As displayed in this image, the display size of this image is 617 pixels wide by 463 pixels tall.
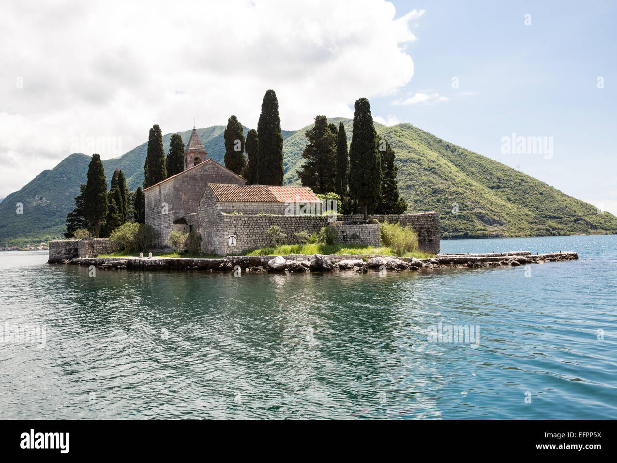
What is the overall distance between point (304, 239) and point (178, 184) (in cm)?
1793

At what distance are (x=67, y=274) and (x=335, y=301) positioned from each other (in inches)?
1060

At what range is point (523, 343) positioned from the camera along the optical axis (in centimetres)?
1092

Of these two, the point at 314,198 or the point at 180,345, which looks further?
the point at 314,198

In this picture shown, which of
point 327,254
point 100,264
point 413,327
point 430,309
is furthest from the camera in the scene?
point 100,264

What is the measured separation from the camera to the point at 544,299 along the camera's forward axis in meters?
18.2

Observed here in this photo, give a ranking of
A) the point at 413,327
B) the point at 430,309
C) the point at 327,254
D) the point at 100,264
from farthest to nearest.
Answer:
the point at 100,264 → the point at 327,254 → the point at 430,309 → the point at 413,327

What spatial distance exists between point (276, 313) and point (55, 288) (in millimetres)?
17267

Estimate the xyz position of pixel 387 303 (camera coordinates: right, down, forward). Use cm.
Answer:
(351, 319, 1712)

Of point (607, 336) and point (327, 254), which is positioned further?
point (327, 254)

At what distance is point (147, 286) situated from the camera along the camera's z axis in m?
24.6

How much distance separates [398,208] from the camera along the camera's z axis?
1727 inches

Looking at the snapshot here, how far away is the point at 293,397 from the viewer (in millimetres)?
7573

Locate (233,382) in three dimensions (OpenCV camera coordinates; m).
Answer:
(-1.62, 3.28, 8.42)

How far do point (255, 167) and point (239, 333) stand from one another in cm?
3980

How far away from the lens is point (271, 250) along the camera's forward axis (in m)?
34.7

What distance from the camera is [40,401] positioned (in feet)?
25.3

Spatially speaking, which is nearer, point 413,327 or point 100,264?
point 413,327

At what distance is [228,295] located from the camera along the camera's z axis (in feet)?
66.3

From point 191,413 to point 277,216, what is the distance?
29.6 metres

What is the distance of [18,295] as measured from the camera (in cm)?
2237

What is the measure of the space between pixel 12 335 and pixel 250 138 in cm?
4353

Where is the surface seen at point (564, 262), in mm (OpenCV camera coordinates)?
(25736, 3133, 38723)
